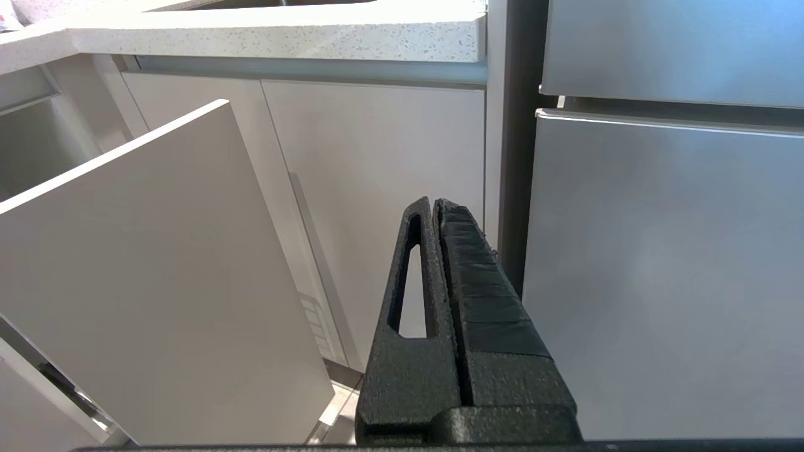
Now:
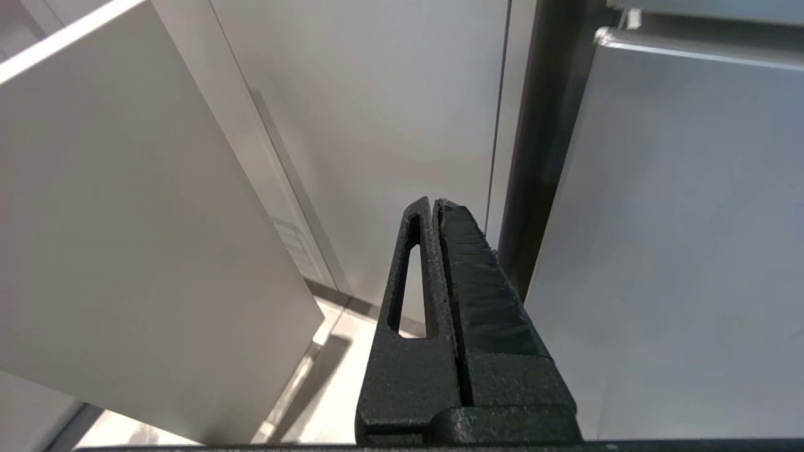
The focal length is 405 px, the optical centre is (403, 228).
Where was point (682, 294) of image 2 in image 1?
[644, 317]
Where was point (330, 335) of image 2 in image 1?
[339, 416]
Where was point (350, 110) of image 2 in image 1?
[370, 188]
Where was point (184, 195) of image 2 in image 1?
[230, 254]
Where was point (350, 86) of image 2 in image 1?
[370, 169]
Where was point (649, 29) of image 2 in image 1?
[573, 108]
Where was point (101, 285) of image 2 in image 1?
[155, 321]
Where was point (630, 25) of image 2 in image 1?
[558, 105]
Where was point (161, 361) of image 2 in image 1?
[187, 407]
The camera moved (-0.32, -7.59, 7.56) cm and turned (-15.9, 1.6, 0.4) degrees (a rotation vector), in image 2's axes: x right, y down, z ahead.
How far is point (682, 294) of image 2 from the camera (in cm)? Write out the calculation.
Match in image 1: (644, 317)
Lens distortion: small
Without the rotation = (644, 317) rotated by (15.9, -1.6, -0.4) degrees = (624, 201)
Parallax in y = 201 − 294 = -93 px
Pixels from centre = 201 − 228 = -27 px
Depth = (focal length × move down − pixels from centre × move ahead) / parallax = (405 × (-7.59) − (-27) × 7.56) / (-93) = (-3073.95 − (-204.12)) / (-93) = -2869.83 / (-93) = 30.9 cm
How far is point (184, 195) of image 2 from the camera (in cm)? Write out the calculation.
Match in image 1: (230, 254)
Lens distortion: small
Without the rotation = (230, 254) rotated by (15.9, -1.6, -0.4) degrees = (212, 141)
Parallax in y = 141 − 195 = -54 px
Pixels from centre = 141 − 228 = -87 px
Depth = (focal length × move down − pixels from centre × move ahead) / parallax = (405 × (-7.59) − (-87) × 7.56) / (-54) = (-3073.95 − (-657.72)) / (-54) = -2416.23 / (-54) = 44.7 cm
